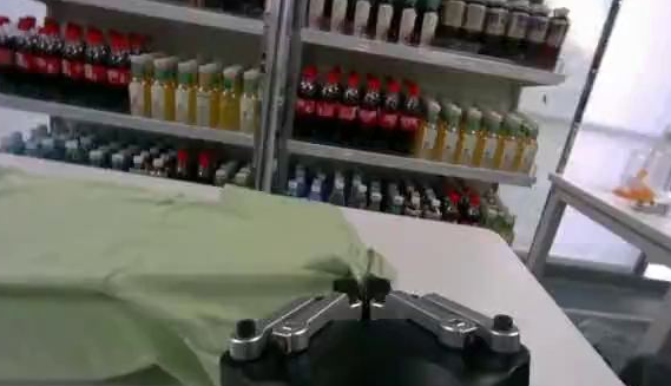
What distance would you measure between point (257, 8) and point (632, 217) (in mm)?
1229

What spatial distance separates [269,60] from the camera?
3.854ft

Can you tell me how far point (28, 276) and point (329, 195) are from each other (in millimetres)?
1098

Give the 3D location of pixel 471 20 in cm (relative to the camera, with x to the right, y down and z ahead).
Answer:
(44.2, -55.9, 126.1)

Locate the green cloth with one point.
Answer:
(124,274)

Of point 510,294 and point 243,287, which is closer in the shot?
point 243,287

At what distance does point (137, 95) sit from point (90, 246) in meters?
1.074

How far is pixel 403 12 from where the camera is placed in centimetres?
125.2

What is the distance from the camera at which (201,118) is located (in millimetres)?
1342

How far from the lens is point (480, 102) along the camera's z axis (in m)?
1.633

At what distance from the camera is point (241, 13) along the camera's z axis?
1292 millimetres

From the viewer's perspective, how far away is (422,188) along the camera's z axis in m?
1.547

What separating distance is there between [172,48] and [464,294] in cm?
150.4

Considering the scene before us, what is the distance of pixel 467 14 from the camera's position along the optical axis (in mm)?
1257

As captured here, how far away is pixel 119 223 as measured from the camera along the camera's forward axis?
0.465 metres

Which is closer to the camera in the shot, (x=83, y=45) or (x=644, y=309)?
(x=83, y=45)

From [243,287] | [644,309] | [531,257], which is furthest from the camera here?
[644,309]

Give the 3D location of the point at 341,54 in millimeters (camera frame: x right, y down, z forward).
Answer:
(24, -530, 1518)
